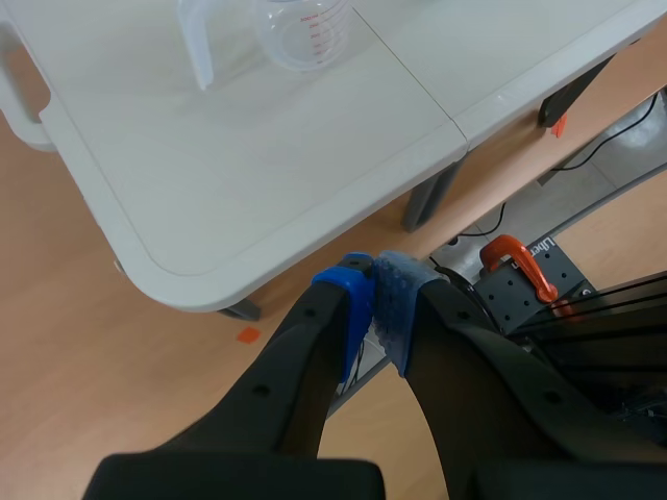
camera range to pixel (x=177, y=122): 33.4 cm
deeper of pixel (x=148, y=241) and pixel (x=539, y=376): Pixel (x=148, y=241)
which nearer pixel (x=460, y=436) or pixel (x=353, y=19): Pixel (x=460, y=436)
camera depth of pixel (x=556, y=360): 40.4 cm
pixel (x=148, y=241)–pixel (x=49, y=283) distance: 31.5 cm
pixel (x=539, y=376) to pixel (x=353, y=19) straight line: 36.8 cm
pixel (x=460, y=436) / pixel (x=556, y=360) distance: 37.6 cm
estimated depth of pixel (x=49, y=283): 52.1 cm
